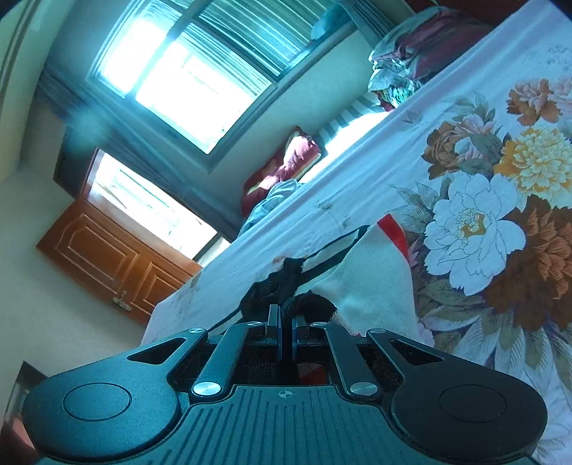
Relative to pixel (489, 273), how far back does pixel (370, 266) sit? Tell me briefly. 0.11 m.
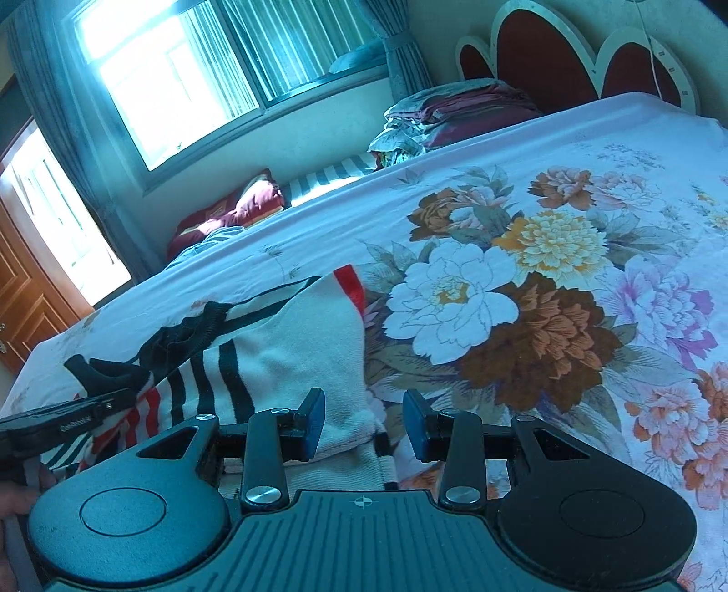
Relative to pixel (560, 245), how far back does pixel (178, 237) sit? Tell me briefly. 1.17 m.
